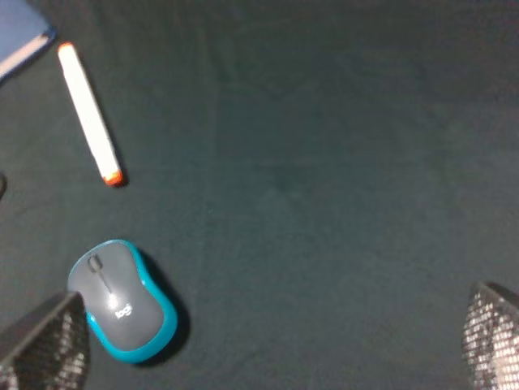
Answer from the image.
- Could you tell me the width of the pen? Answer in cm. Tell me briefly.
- A grasp on the pen requires a jaw opening of about 2.1 centimeters.
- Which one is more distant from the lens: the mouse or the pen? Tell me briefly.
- Of the two, the mouse and the pen, the farther is the pen.
